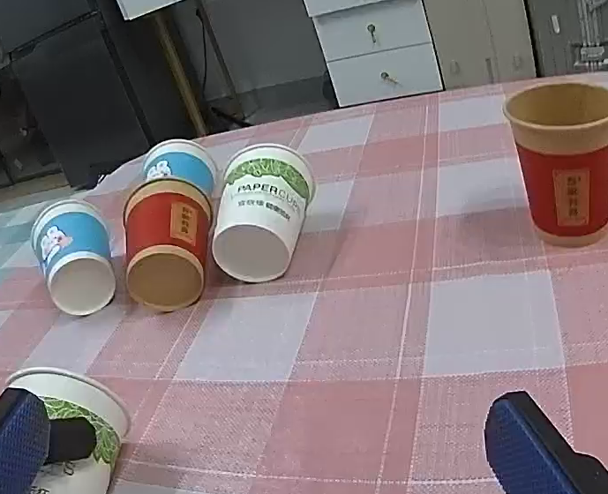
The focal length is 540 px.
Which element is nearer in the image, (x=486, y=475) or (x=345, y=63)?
(x=486, y=475)

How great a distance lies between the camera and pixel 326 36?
1721mm

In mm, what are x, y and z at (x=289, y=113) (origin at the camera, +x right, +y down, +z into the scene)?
(-57, -578, 2295)

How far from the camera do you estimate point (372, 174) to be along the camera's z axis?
482mm

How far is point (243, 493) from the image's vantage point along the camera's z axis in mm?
240

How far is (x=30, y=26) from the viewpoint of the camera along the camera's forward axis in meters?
1.883

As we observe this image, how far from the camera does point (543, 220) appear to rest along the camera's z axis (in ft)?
1.061

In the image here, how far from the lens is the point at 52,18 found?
1844mm

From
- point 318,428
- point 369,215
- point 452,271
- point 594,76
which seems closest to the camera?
point 318,428

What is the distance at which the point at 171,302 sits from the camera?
383 millimetres

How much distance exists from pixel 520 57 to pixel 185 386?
1.644 m

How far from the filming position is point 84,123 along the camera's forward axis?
2.120 meters

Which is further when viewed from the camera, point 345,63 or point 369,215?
point 345,63

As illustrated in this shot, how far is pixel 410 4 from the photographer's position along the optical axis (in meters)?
1.590

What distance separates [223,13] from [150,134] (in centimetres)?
67.7

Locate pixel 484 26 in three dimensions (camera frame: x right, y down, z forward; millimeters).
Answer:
(587, -696, 1558)

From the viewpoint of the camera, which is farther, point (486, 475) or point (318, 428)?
point (318, 428)

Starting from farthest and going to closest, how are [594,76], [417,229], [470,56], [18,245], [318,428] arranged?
[470,56]
[18,245]
[594,76]
[417,229]
[318,428]

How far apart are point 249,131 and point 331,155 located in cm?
17.8

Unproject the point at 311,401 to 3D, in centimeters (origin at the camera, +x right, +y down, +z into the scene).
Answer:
(0.4, 8.2, 28.0)

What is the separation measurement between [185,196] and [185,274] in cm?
7.4

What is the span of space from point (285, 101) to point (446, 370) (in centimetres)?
225.8

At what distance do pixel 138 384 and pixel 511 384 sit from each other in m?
0.226
